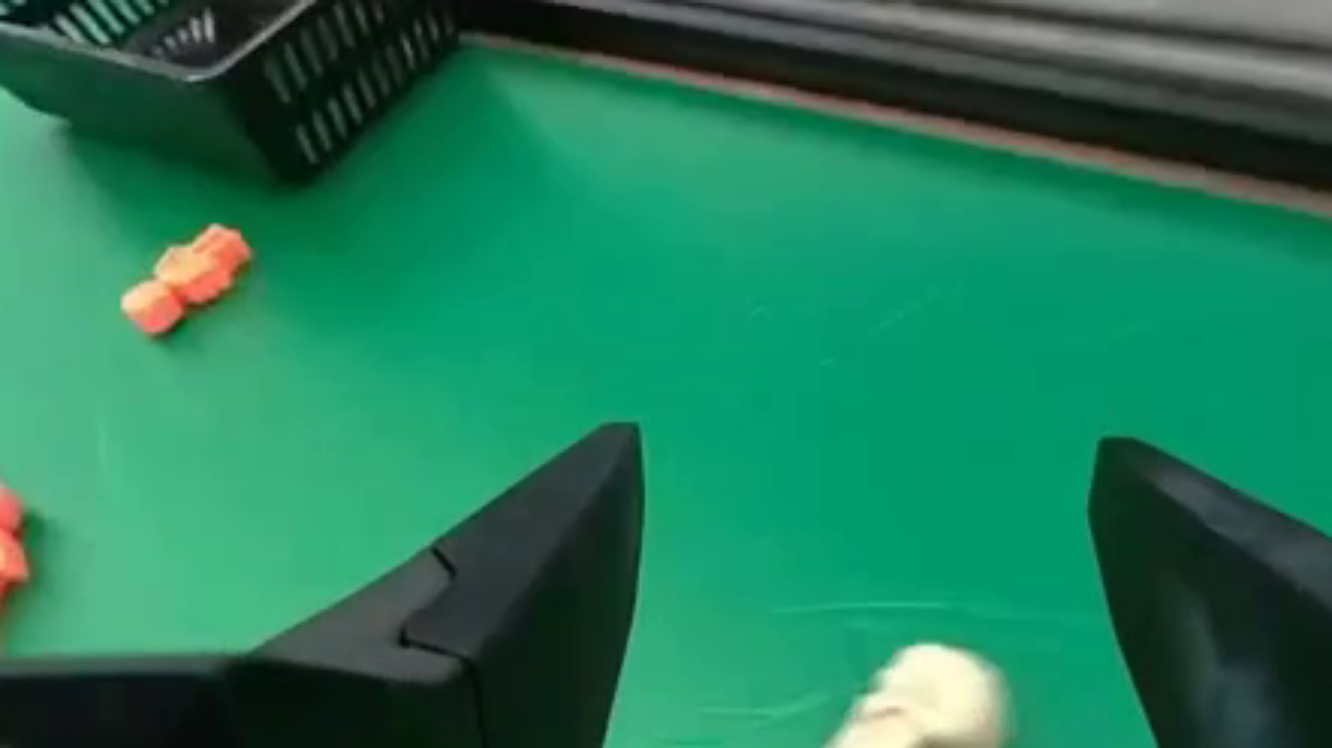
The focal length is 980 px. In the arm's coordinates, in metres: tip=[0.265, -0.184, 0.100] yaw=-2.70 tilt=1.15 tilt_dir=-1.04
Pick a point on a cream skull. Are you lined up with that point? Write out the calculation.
Cream skull: pixel (914, 728)
Where the gripper would land if lowered vertically: (926, 737)
Error right in the picture ≈ -0.001 m
Error up in the picture ≈ 0.002 m
Picture right, in the arm's axes = (cos(yaw), sin(yaw)) = (cos(-2.70), sin(-2.70)) = (-0.904, -0.427)
Picture up, in the arm's axes = (-sin(yaw), cos(yaw)) = (0.427, -0.904)
Move = error right · picture right + error up · picture up = -0.001 · (-0.904, -0.427) + 0.002 · (0.427, -0.904) = (0.002, -0.001) m
Goal = tip + move = (0.265, -0.184) + (0.002, -0.001) = (0.267, -0.185) m
Length of the move = √(0.002² + (-0.001)²) = 0.002 m
Lined up (within 0.02 m)? 0.002 < 0.02, so yes
